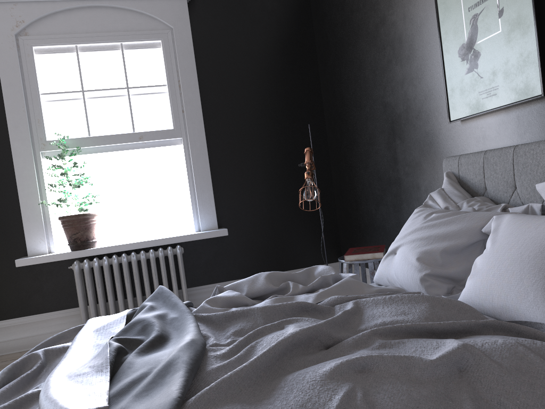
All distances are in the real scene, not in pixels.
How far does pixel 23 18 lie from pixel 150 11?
1184 millimetres

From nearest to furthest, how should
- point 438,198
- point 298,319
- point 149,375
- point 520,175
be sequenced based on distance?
point 149,375
point 298,319
point 520,175
point 438,198

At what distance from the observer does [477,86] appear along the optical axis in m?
2.82

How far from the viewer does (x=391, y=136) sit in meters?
3.98

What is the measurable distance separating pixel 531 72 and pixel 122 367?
2.37 meters

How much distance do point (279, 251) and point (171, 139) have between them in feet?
5.51

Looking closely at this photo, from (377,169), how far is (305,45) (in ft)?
6.16

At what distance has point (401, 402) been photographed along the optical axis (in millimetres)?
1198

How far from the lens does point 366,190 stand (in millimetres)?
4592

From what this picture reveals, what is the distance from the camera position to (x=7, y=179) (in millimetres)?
4587

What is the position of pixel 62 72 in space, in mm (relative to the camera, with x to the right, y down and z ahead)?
(-2061, -1387, 4620)

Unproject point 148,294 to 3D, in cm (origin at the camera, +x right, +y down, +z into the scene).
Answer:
(-119, 77, 455)

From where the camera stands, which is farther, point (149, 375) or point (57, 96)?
point (57, 96)

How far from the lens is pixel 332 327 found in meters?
1.70

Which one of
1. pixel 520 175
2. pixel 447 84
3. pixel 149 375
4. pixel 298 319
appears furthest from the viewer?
pixel 447 84

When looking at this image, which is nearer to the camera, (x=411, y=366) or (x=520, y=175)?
(x=411, y=366)

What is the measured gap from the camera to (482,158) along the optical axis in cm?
270

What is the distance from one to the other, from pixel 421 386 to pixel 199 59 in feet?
14.7

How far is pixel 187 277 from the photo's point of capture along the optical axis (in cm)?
502

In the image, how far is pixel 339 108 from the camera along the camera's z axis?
495 centimetres

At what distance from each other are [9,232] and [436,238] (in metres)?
4.06

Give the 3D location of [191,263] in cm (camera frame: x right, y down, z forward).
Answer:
(-86, 53, 503)

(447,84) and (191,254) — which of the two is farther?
(191,254)
